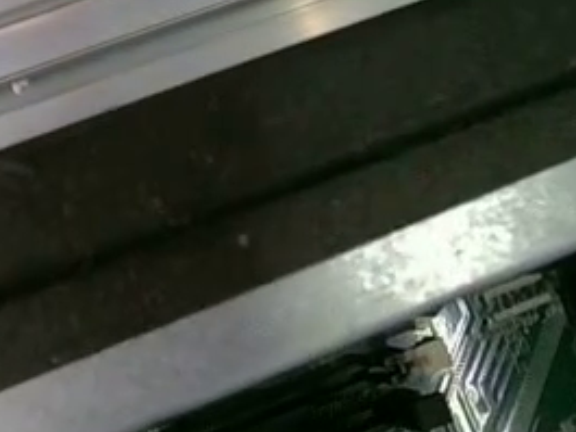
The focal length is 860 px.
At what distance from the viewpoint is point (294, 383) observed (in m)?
0.201

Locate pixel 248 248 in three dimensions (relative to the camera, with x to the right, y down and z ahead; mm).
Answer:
(-3, 2, 55)

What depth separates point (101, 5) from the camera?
0.228 metres

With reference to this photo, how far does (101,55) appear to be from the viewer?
0.227m

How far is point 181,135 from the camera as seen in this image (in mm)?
54

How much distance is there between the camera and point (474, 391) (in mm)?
211

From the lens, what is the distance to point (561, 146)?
0.059 metres

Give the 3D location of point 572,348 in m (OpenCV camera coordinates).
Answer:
(0.067, 0.031, 0.217)

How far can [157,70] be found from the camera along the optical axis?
230 mm

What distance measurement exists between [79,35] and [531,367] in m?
0.142

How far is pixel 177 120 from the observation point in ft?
0.177

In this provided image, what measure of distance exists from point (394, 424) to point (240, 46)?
0.106 meters

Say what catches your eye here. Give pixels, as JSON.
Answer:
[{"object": "case wall", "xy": [127, 361]}]

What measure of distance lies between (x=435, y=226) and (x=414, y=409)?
5.89 inches
